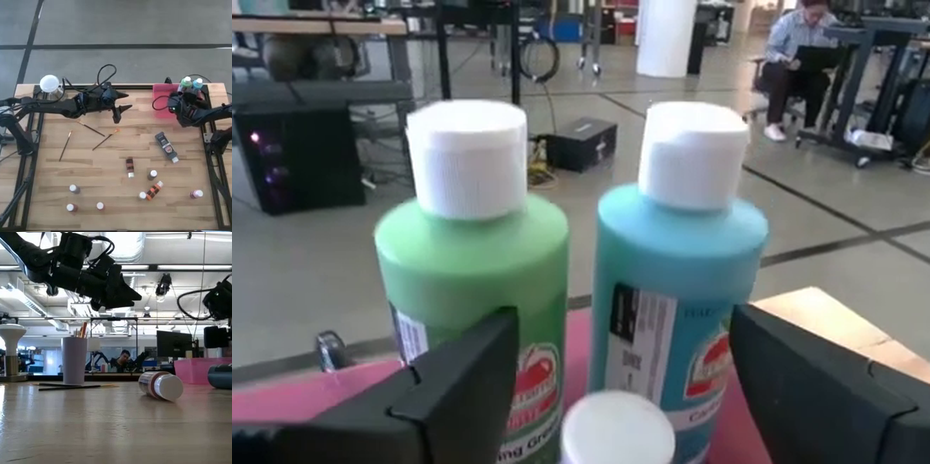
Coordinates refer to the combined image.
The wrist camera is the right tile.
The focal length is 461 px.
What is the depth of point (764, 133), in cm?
379.4
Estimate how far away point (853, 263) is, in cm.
204.5
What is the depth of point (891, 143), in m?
3.216
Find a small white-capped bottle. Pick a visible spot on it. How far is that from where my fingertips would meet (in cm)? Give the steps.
Where the fingertips would meet: pixel (637, 328), depth ~ 10.9 cm
Small white-capped bottle: pixel (617, 444), depth ~ 10.5 cm
Forward = object depth - fingertip depth = 10.5 - 10.9 = -0.4 cm
Right of the fingertips ~ -0.5 cm
Down from the fingertips ~ 2.6 cm
Distance = sqrt(forward**2 + right**2 + down**2) = sqrt((-0.4)**2 + (-0.5)**2 + 2.6**2) = 2.7 cm
